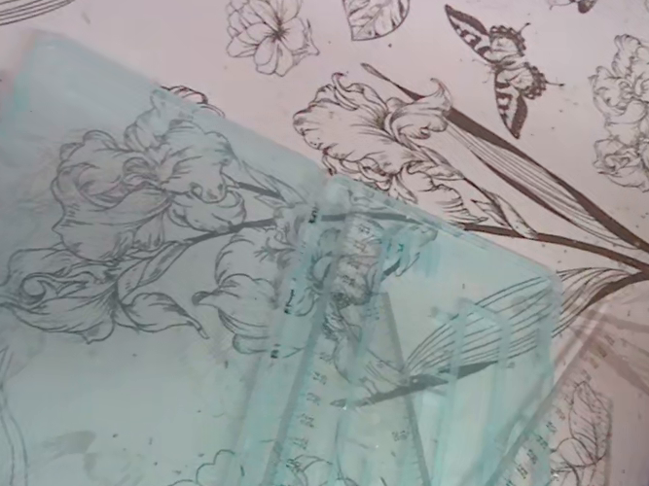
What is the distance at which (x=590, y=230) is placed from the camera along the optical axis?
415 mm

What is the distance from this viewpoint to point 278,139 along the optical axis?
0.366m

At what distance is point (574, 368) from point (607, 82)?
0.701ft

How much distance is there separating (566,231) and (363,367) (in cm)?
16.8

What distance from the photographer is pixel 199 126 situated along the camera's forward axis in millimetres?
353

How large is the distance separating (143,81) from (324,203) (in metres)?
0.112

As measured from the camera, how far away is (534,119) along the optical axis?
43.6 centimetres

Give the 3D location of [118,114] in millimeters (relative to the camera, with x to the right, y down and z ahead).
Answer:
(-104, -60, 341)

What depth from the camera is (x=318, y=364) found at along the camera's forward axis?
32.2cm

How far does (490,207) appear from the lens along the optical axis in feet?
1.301

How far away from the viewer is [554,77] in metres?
0.456

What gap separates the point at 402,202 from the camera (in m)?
0.375

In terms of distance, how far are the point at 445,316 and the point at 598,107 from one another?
208 millimetres

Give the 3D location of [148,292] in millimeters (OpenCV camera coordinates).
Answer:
(-82, 22, 311)

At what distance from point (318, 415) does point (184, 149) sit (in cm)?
14.5

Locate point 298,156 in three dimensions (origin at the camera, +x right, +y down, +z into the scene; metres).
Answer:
(-0.014, -0.043, 0.365)

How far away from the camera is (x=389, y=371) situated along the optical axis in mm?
333
